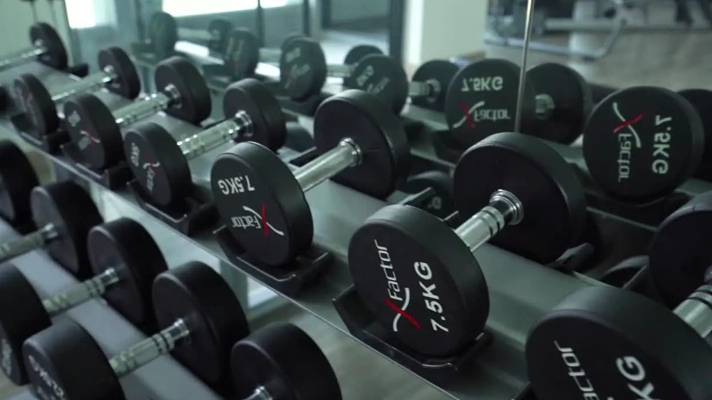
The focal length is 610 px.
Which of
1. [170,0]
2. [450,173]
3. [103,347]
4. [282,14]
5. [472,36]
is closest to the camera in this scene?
[103,347]

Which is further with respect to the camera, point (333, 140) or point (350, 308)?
point (333, 140)

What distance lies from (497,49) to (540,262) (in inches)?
140

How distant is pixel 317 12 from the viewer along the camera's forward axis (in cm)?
403

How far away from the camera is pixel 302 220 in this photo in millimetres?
816

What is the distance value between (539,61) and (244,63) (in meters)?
2.43

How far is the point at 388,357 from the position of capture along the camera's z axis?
720mm

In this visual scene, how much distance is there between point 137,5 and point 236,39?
58cm

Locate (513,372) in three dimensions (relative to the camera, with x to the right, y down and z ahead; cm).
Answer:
(17, 19, 68)

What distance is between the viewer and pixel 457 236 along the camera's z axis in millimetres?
641

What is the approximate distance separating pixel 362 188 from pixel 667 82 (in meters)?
2.97

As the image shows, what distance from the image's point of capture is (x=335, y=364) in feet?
4.93

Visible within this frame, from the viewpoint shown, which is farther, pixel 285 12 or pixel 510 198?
pixel 285 12

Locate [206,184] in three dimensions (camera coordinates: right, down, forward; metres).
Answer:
(-0.27, -0.03, 1.10)

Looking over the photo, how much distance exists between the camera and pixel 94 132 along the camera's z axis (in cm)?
117

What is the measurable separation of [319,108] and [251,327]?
33.7 inches

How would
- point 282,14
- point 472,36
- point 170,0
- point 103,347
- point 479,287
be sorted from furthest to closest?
point 472,36 → point 282,14 → point 170,0 → point 103,347 → point 479,287

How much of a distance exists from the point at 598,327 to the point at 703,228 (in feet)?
0.95

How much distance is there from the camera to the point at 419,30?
3.46 m

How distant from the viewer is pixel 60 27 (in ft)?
7.69

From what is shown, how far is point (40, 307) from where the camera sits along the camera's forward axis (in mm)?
1047

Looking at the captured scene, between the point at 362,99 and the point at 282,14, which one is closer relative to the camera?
the point at 362,99

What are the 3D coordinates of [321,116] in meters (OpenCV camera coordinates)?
(-0.06, -0.14, 1.01)
